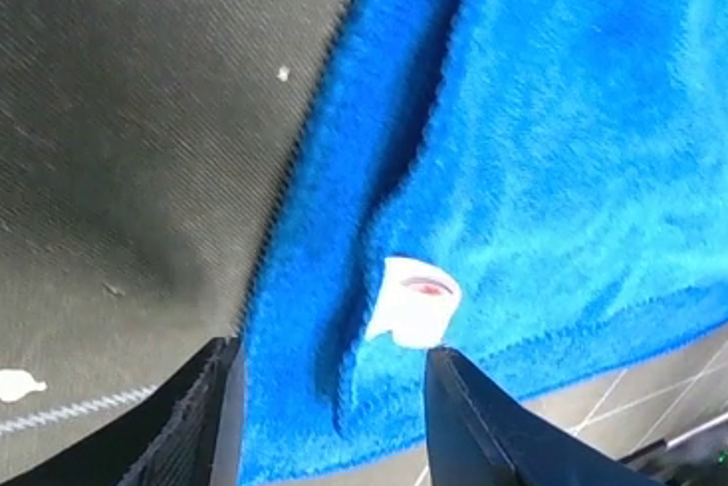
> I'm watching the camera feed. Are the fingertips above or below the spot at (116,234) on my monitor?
below
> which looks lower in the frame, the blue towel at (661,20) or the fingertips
the fingertips
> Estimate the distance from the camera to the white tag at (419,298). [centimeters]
17.7
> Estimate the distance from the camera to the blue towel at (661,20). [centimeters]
15.1
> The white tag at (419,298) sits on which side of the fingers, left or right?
right
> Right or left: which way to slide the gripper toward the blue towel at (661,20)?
right
